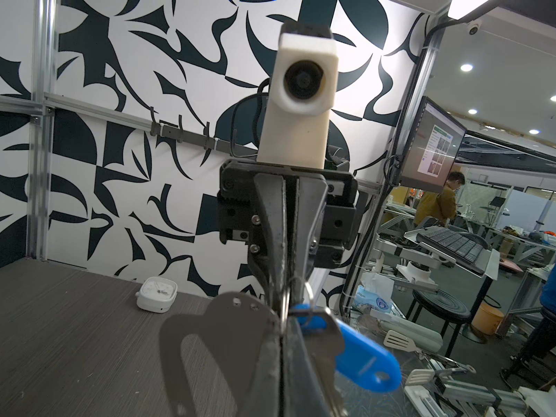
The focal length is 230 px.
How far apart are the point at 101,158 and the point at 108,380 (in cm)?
55.5

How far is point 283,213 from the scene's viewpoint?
0.418 feet

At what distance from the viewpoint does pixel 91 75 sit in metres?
0.654

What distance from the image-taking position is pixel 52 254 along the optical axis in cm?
77.2

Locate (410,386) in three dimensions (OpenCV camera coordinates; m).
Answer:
(0.339, 0.425, 0.609)

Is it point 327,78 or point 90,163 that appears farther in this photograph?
point 90,163

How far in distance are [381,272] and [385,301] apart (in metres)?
0.429

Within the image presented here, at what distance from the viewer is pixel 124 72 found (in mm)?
655

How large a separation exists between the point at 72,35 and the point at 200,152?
0.442 m

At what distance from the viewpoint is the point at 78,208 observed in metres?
0.742

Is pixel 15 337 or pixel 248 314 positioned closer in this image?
pixel 248 314

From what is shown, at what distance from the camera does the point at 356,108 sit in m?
0.698

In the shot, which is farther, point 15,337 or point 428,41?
point 428,41

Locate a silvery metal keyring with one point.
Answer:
(310, 292)

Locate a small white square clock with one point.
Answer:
[157,293]

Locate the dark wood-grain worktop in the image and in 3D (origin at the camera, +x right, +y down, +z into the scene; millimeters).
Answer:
(46, 342), at (-480, 259, 498)

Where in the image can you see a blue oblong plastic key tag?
(364, 360)

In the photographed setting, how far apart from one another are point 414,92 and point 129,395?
0.954 metres

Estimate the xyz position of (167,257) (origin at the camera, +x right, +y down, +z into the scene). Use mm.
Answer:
(-368, 152, 789)

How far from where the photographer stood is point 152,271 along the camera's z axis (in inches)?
31.47

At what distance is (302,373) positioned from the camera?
0.067m
